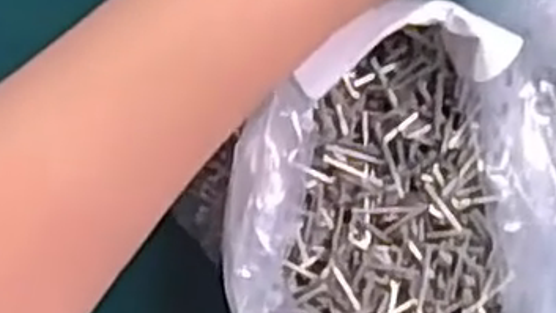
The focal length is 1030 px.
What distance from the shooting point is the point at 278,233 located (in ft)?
0.956

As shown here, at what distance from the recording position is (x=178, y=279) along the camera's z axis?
33.9 centimetres

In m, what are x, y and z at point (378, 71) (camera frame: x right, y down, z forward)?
(0.029, -0.025, 0.307)

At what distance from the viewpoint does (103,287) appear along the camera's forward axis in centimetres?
29.3

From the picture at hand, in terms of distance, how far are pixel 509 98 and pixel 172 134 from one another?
0.307 ft

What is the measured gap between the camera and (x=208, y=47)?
0.261 m

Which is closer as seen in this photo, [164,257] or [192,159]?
[192,159]

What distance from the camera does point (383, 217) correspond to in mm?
311

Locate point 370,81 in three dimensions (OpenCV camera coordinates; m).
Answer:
(0.027, -0.022, 0.308)

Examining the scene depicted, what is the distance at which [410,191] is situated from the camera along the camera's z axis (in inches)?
12.25

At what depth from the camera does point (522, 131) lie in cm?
29.5

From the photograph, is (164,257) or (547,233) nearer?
(547,233)

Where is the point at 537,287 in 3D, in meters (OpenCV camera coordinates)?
(0.073, 0.037, 0.301)

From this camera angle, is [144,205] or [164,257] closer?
[144,205]

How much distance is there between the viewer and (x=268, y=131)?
291 mm

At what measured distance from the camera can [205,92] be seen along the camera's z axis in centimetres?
27.0

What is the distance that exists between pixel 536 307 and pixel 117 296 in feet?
0.427

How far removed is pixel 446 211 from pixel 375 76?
45mm

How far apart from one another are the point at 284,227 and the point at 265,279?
0.62 inches

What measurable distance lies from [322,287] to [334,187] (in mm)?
29

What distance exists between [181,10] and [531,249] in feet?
0.398
